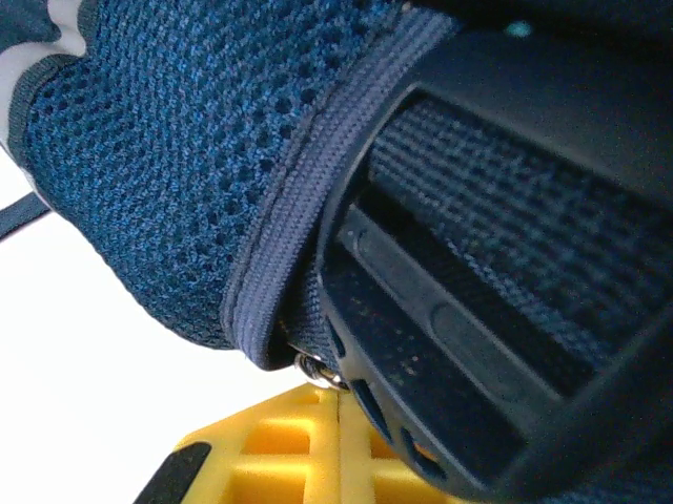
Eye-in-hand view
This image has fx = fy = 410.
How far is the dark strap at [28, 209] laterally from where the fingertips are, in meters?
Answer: 0.152 m left
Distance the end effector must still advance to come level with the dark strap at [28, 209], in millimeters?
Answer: 118 mm
